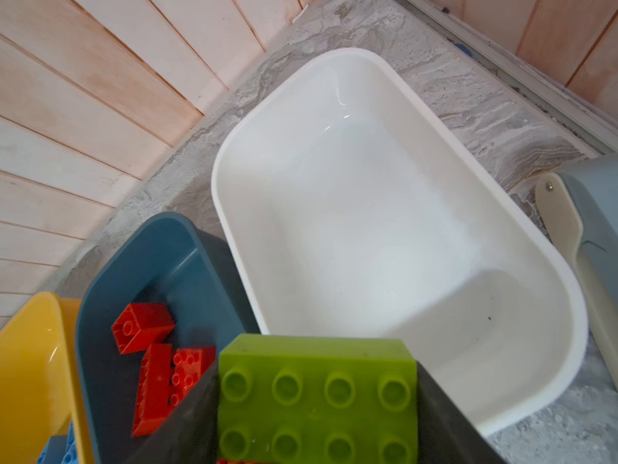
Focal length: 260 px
Along the camera's viewing axis, the empty white container seen at (363,202) is 23.0 centimetres out.
In camera coordinates, the lime green lego seen at (318,385) has a depth of 7.6 centimetres.
Point (262,96) and the empty white container seen at (363,202) are 18.2 centimetres apart.
A string stretched from point (257,390) to the lime green lego seen at (318,385) would measure 1.8 centimetres.
Ranking point (48,419) and point (514,155) by depth, the farther comes out as point (48,419).
The depth of point (579,253) is 15.0 centimetres.
Of point (534,34) and point (257,390), the more distant from the viewpoint is point (534,34).
